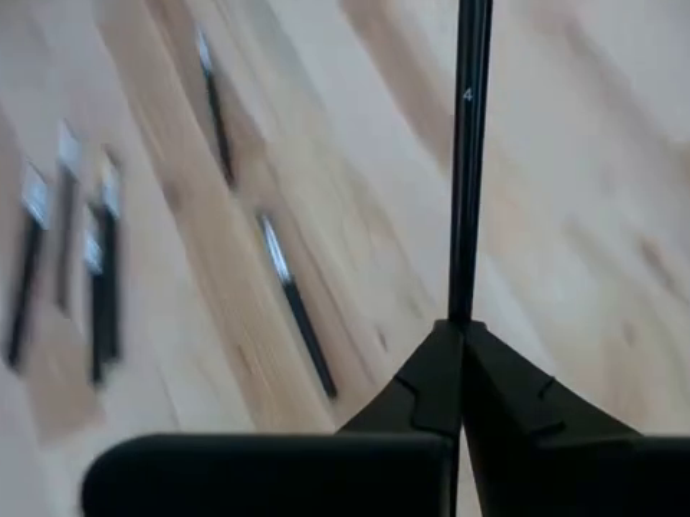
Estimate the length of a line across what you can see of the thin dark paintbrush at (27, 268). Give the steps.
Physical span ≈ 14.3 cm
Opposite edges: (16, 369), (38, 173)
Apparent span = √((38 - 16)² + (369 - 173)²) = 197 px
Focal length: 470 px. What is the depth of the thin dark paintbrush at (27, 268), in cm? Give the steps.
Depth = focal length × physical span / apparent span = 470 × 14.3 / 197 = 34.1 cm
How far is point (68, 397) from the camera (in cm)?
30.2
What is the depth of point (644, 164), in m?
0.284
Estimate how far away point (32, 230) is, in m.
0.333
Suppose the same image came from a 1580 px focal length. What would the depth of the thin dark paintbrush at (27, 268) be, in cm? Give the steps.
Depth = focal length × physical span / apparent span = 1580 × 14.3 / 197 = 114.7 cm
